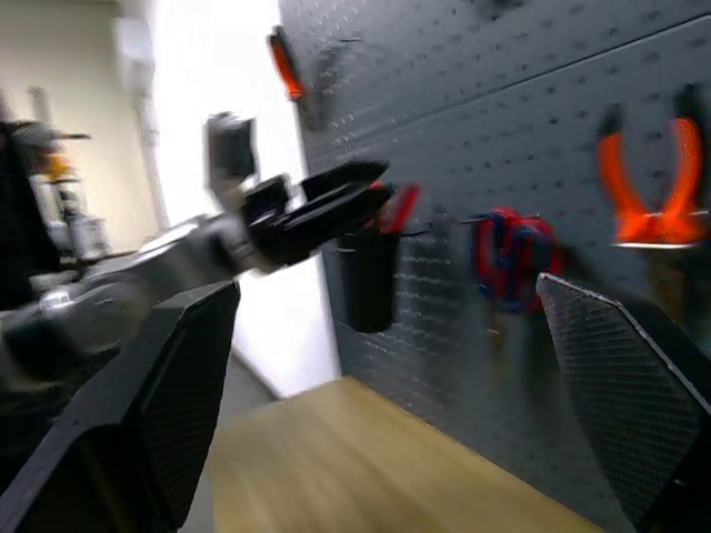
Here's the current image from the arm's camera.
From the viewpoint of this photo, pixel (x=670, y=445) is 63 mm away.
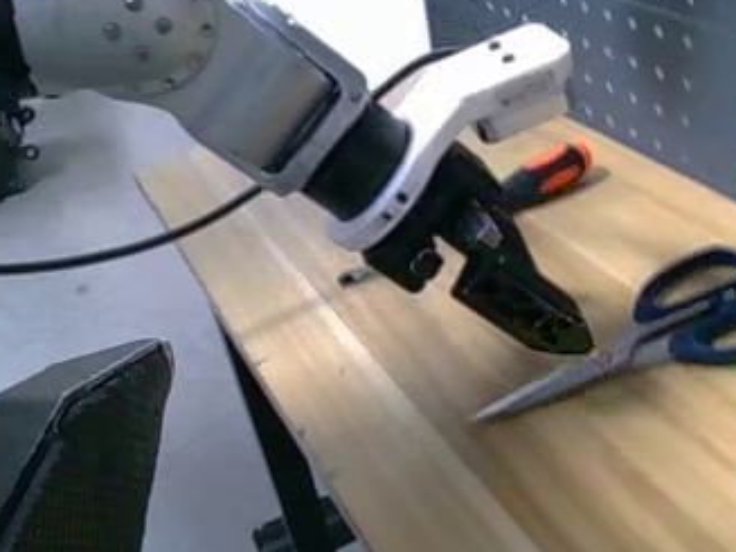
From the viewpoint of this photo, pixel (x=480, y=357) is 449 mm away.
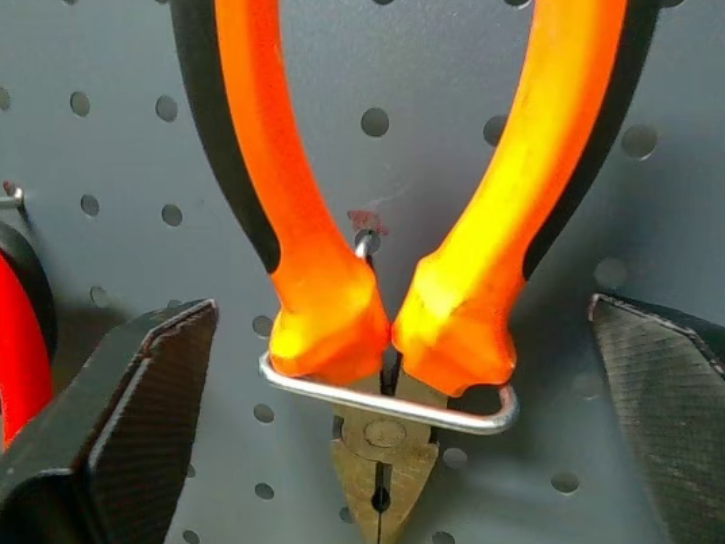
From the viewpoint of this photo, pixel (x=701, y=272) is 108 mm away.
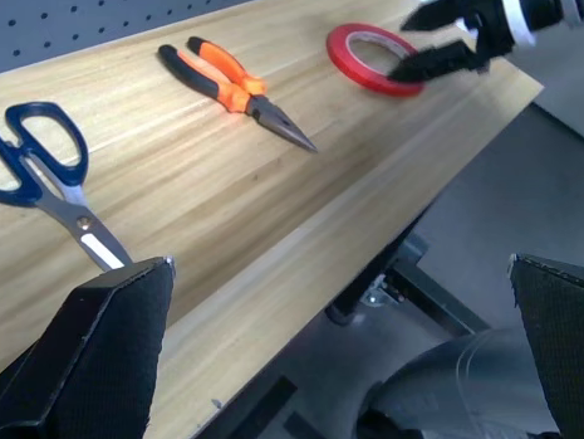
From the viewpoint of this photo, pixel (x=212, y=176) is 367 mm away.
